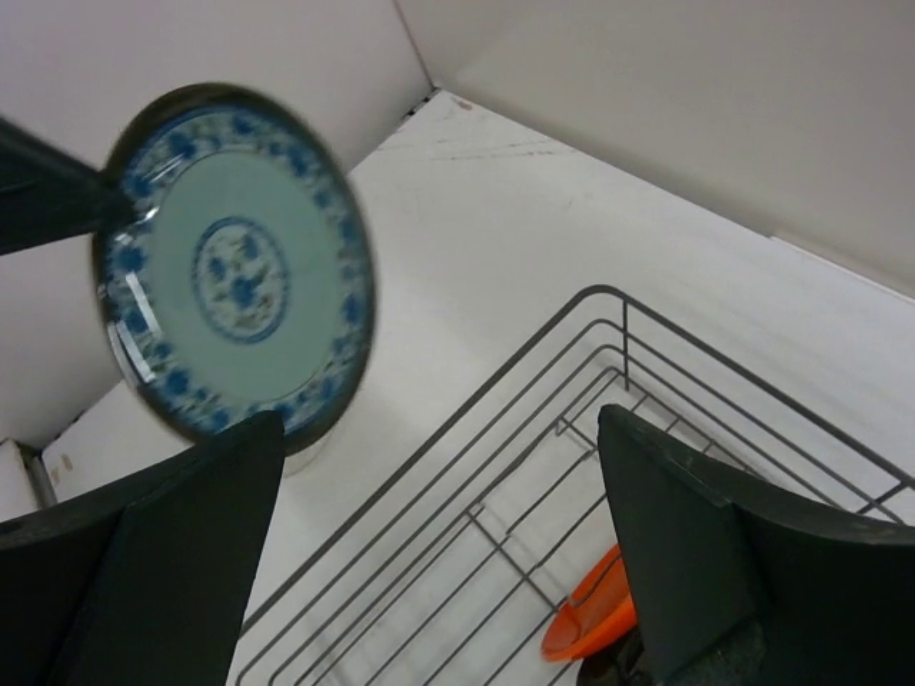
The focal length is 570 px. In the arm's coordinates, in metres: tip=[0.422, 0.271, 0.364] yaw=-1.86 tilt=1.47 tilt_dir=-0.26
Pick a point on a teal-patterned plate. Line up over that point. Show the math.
Teal-patterned plate: pixel (236, 289)
Going straight down, the gripper lands at: (576, 601)
Offset right in the picture ≈ -0.100 m
Offset up in the picture ≈ 0.088 m
Picture right, in the arm's axes = (cos(yaw), sin(yaw)) = (cos(-1.86), sin(-1.86)) = (-0.285, -0.958)
Picture up, in the arm's axes = (-sin(yaw), cos(yaw)) = (0.958, -0.285)
Move = offset right · picture right + offset up · picture up = -0.100 · (-0.285, -0.958) + 0.088 · (0.958, -0.285) = (0.113, 0.071) m
New position = tip + move = (0.422, 0.271) + (0.113, 0.071) = (0.535, 0.342) m
Distance to move = √(0.113² + 0.071²) = 0.133 m
Lined up to begin with (within 0.02 m)? 0.133 ≥ 0.02, so no
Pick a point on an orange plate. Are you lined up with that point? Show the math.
Orange plate: pixel (574, 628)
Going straight down, the gripper lands at: (576, 601)
Offset right in the picture ≈ -0.001 m
Offset up in the picture ≈ -0.019 m
Picture right, in the arm's axes = (cos(yaw), sin(yaw)) = (cos(-1.86), sin(-1.86)) = (-0.285, -0.958)
Picture up, in the arm's axes = (-sin(yaw), cos(yaw)) = (0.958, -0.285)
Move = offset right · picture right + offset up · picture up = -0.001 · (-0.285, -0.958) + (-0.019) · (0.958, -0.285) = (-0.018, 0.006) m
New position = tip + move = (0.422, 0.271) + (-0.018, 0.006) = (0.404, 0.277) m
Distance to move = √((-0.018)² + 0.006²) = 0.019 m
Lined up (within 0.02 m)? 0.019 < 0.02, so yes
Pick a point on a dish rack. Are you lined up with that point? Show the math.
Dish rack: pixel (439, 585)
Going straight down, the gripper lands at: (576, 601)
Offset right in the picture ≈ -0.112 m
Offset up in the picture ≈ 0.026 m
Picture right, in the arm's axes = (cos(yaw), sin(yaw)) = (cos(-1.86), sin(-1.86)) = (-0.285, -0.958)
Picture up, in the arm's axes = (-sin(yaw), cos(yaw)) = (0.958, -0.285)
Move = offset right · picture right + offset up · picture up = -0.112 · (-0.285, -0.958) + 0.026 · (0.958, -0.285) = (0.057, 0.100) m
New position = tip + move = (0.422, 0.271) + (0.057, 0.100) = (0.479, 0.371) m
Distance to move = √(0.057² + 0.100²) = 0.115 m
Lined up (within 0.02 m)? 0.115 ≥ 0.02, so no
